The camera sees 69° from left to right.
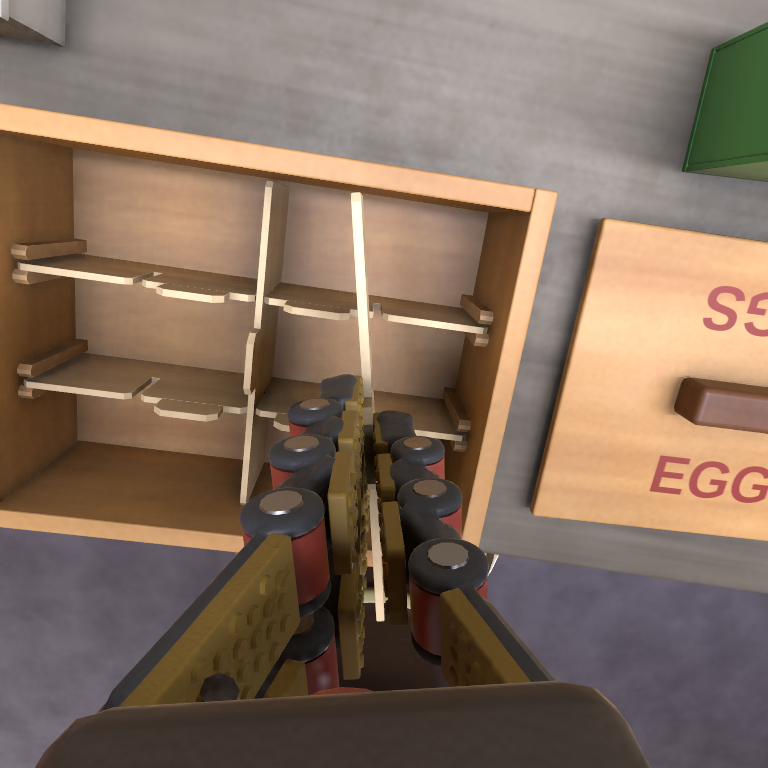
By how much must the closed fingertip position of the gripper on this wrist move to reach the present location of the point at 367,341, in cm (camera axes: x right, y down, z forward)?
(-0.1, -3.6, 0.6)

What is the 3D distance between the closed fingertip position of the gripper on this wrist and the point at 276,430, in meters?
0.16

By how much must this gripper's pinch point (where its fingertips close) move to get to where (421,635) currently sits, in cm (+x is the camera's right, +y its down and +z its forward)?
(1.1, 2.4, -6.4)

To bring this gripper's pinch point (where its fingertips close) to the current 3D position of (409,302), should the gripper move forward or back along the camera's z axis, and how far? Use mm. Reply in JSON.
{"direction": "forward", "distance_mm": 125}

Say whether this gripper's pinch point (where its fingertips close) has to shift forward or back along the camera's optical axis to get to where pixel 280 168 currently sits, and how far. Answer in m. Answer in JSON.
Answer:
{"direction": "forward", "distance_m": 0.038}

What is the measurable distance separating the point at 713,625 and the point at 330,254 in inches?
58.46

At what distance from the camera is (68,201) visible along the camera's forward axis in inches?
10.79

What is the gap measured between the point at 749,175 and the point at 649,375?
0.11 meters

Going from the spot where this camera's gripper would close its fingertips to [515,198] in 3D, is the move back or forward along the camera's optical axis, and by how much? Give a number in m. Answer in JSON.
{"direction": "forward", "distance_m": 0.044}

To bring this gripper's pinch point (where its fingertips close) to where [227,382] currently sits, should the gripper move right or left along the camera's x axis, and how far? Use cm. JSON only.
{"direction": "left", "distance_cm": 7.8}

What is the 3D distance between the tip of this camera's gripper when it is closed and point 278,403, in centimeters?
11.5

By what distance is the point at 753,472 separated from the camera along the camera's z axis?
12.95 inches

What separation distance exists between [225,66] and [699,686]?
1.69 meters

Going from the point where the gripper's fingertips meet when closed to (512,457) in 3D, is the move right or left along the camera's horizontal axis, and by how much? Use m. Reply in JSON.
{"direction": "right", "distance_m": 0.083}

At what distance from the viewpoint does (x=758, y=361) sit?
30.8cm

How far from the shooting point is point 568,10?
268 mm

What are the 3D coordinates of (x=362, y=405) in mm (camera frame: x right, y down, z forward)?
(-7, 7, 172)

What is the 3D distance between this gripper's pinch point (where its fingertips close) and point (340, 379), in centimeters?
2.6

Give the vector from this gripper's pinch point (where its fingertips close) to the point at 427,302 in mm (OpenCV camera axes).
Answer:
(28, -67, 133)

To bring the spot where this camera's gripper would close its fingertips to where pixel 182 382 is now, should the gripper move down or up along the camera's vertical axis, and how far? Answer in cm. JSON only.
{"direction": "up", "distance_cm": 2.4}
